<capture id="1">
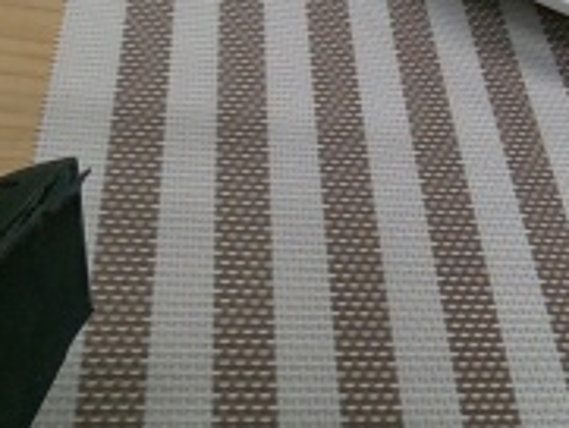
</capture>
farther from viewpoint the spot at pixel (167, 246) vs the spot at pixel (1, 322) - The spot at pixel (167, 246).
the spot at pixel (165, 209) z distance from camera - 0.14 m.
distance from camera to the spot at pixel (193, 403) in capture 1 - 0.12 m.
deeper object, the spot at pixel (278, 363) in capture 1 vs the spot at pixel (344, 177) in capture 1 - The spot at pixel (344, 177) in capture 1.
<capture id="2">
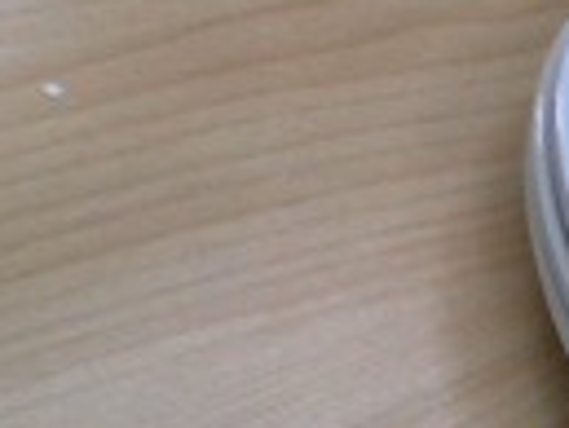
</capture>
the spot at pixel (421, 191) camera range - 0.21 m.
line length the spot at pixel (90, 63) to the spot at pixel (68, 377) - 0.08 m.
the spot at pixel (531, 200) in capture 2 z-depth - 0.19 m.
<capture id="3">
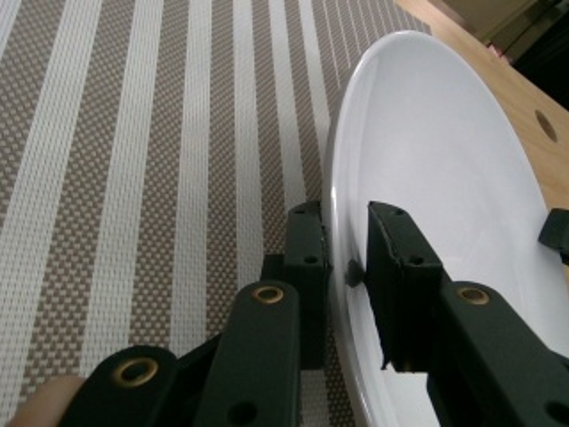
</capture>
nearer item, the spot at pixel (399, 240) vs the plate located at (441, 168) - The spot at pixel (399, 240).
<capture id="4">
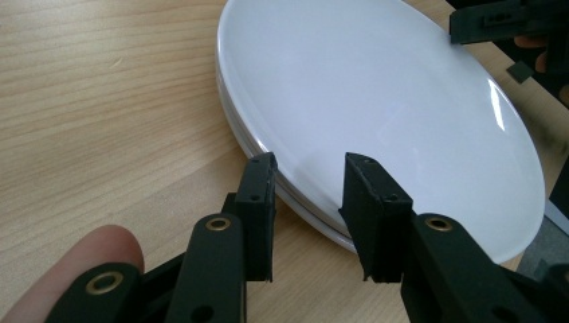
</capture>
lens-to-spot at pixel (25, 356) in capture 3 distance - 0.10 m.
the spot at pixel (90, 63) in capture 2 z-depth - 0.21 m.
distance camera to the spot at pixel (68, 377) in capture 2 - 0.16 m.
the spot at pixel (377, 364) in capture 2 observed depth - 0.18 m.
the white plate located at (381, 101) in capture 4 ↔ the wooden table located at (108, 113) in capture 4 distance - 0.16 m.
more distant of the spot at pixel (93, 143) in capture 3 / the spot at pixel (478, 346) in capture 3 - The spot at pixel (93, 143) in capture 3.
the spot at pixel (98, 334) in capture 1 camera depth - 0.12 m.
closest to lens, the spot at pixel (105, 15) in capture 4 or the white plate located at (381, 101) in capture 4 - The spot at pixel (105, 15) in capture 4.
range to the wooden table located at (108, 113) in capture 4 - 0.13 m.
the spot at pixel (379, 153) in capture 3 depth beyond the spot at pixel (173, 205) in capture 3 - 0.03 m.
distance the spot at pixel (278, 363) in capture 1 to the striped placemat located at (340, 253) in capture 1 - 0.03 m.
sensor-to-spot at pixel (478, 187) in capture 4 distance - 0.18 m.
